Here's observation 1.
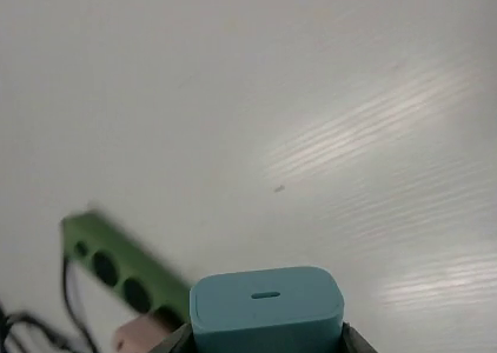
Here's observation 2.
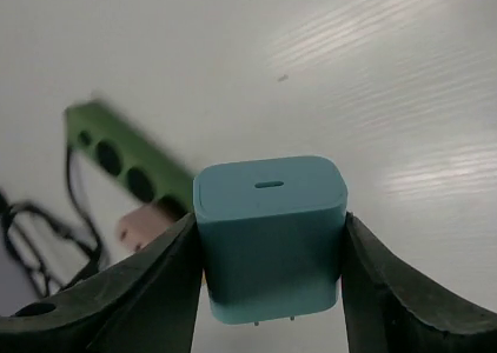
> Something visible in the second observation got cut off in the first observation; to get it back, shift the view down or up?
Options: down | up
down
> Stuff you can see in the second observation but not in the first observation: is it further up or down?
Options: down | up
down
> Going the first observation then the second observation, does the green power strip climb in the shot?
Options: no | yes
yes
